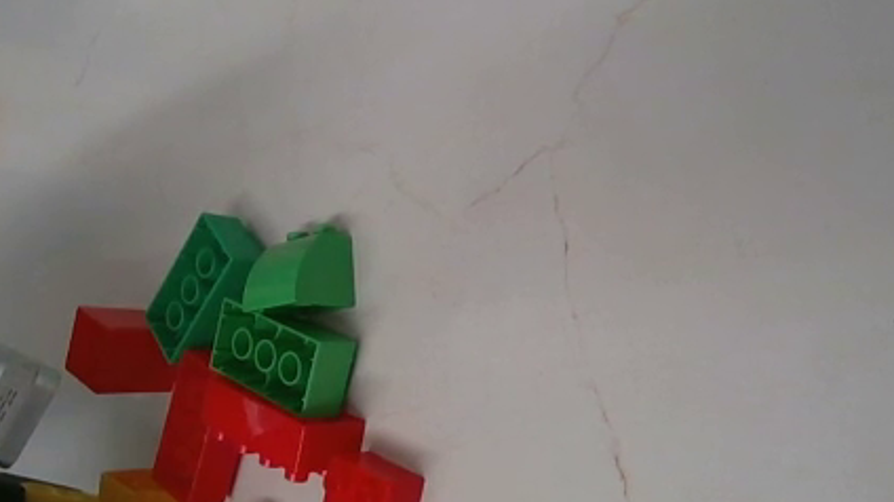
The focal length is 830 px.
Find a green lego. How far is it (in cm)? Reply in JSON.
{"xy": [302, 271], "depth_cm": 31.4}
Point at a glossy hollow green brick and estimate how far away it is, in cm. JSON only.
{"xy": [209, 271], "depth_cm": 36.2}
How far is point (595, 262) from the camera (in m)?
0.270
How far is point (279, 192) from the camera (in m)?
0.363
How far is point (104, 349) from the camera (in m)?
0.364
